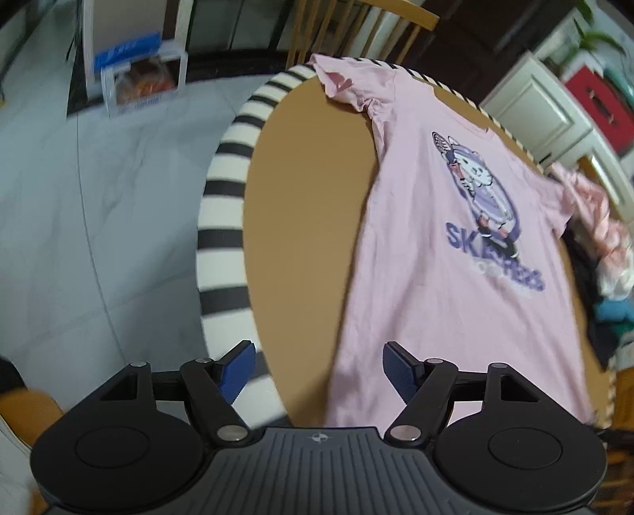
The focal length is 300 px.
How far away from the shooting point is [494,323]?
25.5 cm

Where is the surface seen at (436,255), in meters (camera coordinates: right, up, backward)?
(0.108, 0.016, -0.262)

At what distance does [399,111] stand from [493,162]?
0.208 metres

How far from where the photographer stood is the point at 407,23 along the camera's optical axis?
5.198ft

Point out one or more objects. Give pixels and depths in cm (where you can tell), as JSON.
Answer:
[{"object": "white box", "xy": [138, 75]}, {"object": "pale tiled floor", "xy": [91, 221], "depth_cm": 69.2}, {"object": "wooden chair", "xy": [398, 7]}]

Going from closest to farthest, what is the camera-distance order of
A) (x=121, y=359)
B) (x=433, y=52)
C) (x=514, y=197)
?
(x=514, y=197) < (x=121, y=359) < (x=433, y=52)

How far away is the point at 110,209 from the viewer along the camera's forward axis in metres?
0.731

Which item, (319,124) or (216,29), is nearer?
(319,124)

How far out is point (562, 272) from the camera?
0.378m

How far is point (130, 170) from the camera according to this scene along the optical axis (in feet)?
2.649

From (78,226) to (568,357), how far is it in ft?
3.867

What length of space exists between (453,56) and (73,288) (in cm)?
238.5

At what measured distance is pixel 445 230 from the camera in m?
0.284

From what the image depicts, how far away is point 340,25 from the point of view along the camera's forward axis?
1691 mm

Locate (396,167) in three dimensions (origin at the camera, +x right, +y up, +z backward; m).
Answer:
(0.079, 0.110, -0.293)

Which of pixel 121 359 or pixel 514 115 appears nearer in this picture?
pixel 121 359

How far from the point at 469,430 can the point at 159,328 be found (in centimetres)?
77.2

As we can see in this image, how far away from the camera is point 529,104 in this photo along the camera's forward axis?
0.963m
